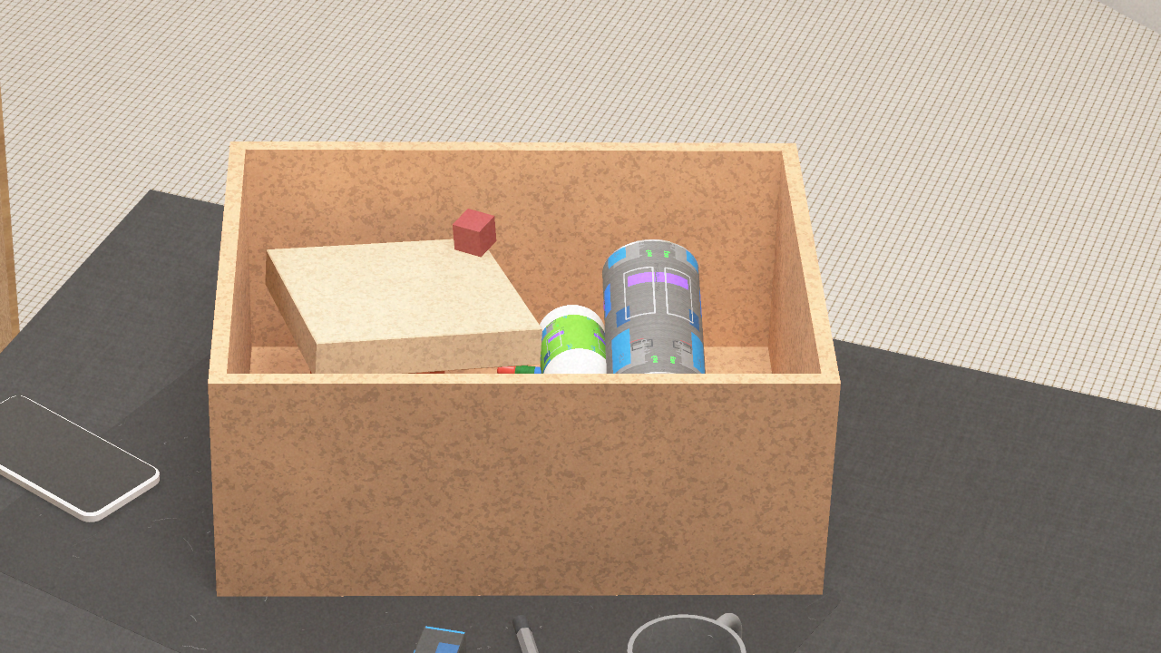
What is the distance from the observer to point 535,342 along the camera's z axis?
2.232 metres

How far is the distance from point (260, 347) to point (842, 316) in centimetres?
184.0

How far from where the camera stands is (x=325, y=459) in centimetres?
213.1

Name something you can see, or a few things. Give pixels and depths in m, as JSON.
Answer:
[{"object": "cube", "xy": [474, 232], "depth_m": 2.318}, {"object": "phone", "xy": [68, 462], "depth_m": 2.294}]

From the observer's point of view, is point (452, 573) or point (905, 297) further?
point (905, 297)

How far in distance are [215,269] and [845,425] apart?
0.501 meters

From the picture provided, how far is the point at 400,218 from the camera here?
2.372 metres

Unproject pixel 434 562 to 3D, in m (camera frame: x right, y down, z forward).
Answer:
(-0.096, 0.155, 2.180)

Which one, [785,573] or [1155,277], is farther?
[1155,277]

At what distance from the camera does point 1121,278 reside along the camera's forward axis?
4.271 metres

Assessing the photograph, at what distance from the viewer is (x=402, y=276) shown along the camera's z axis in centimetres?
229.0

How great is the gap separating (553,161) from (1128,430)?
453 millimetres

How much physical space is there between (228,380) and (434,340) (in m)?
0.168

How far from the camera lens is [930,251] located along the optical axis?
4.313 meters

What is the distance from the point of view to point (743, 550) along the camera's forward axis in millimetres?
2185

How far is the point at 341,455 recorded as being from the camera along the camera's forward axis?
213.0 centimetres

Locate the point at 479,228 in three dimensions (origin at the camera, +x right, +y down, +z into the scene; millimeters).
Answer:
(-70, -69, 2319)
